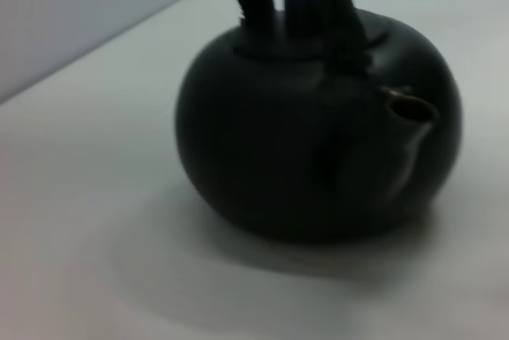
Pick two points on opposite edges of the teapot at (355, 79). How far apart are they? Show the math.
True size ~ 11.6 cm
Opposite edges: (213, 41), (460, 107)
Size in pixels = sqrt((460 - 213)**2 + (107 - 41)**2) = 256 px
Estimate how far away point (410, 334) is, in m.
0.26
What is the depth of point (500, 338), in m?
0.25
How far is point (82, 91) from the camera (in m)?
0.54
